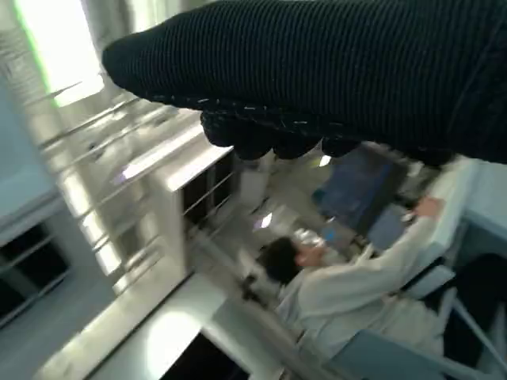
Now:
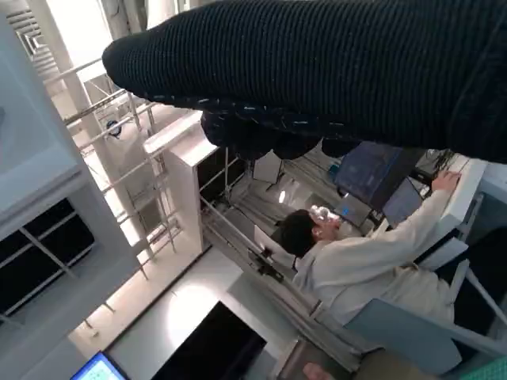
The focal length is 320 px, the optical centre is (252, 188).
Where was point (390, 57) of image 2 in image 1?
on the gripper
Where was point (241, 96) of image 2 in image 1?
on the gripper
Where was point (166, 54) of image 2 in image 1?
on the gripper
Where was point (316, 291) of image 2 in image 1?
[301, 321]
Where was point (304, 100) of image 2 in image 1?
on the gripper
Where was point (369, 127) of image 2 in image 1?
on the gripper
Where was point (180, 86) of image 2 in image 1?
on the gripper
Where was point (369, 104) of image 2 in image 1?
on the gripper
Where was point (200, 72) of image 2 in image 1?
on the gripper
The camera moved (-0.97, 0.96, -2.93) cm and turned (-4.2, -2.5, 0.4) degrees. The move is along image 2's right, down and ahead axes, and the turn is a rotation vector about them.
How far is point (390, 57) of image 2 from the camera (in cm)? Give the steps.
Match in image 1: it moves with the camera, so can't triangulate
Depth by eye ~ 5.3 cm
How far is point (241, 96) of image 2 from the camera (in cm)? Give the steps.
Match in image 1: it moves with the camera, so can't triangulate
Depth by eye ~ 6.8 cm
